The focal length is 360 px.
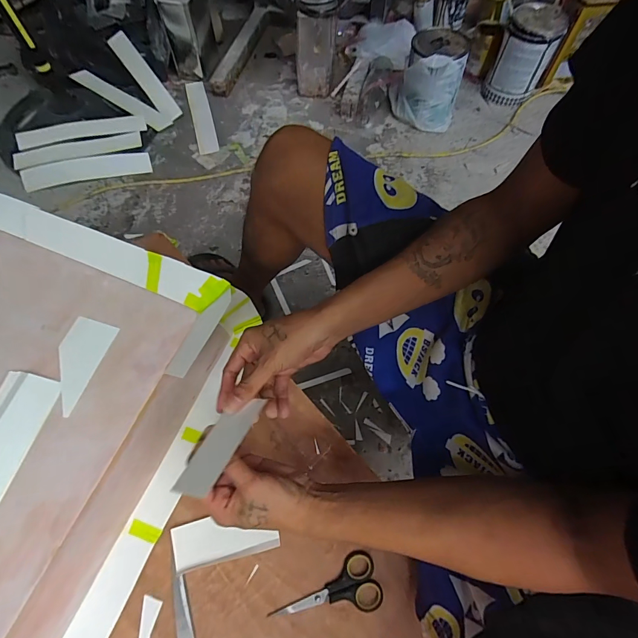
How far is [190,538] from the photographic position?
0.465 metres

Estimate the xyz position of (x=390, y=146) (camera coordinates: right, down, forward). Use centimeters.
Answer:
(22.4, -54.0, 112.4)

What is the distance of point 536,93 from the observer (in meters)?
1.174

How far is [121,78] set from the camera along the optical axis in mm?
1190

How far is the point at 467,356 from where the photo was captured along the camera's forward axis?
16.98 inches

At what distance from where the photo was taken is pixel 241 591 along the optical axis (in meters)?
0.445

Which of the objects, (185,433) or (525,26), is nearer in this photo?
(185,433)

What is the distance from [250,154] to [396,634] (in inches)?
46.18

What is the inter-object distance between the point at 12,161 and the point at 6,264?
811 mm

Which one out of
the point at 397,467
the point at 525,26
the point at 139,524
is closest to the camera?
the point at 139,524

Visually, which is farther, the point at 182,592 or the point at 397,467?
the point at 397,467

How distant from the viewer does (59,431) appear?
0.394m

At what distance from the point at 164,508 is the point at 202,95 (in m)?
1.272

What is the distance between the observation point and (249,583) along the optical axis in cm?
45.0

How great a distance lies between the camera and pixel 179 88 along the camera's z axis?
4.127 feet

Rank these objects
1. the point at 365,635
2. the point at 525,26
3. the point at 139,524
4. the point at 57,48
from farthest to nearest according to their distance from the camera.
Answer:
the point at 57,48 → the point at 525,26 → the point at 139,524 → the point at 365,635

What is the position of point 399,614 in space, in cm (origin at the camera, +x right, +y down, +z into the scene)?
(9.5, 34.9, 42.5)

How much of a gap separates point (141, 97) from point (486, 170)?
3.715ft

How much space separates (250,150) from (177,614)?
1.132m

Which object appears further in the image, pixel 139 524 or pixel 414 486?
pixel 139 524

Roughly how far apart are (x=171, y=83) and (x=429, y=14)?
93.7 centimetres

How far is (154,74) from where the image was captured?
47.57 inches

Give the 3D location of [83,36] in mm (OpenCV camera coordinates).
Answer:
(-804, -963, 1224)
